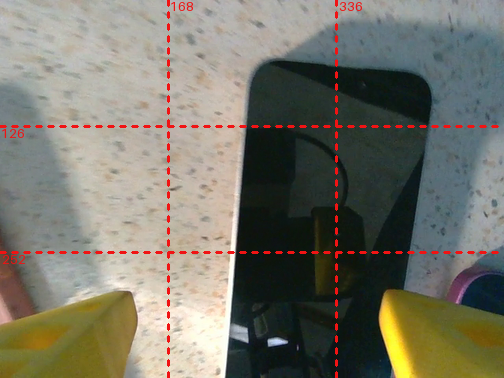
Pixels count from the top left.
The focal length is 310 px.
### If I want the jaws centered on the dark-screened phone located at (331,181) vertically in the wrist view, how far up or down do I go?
up by 0.020 metres

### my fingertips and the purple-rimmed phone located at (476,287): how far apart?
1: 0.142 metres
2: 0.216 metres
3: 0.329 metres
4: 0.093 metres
4

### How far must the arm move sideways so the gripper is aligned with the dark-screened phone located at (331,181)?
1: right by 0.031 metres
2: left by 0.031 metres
1

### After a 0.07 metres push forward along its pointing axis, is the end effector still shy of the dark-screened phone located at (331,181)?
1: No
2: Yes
1

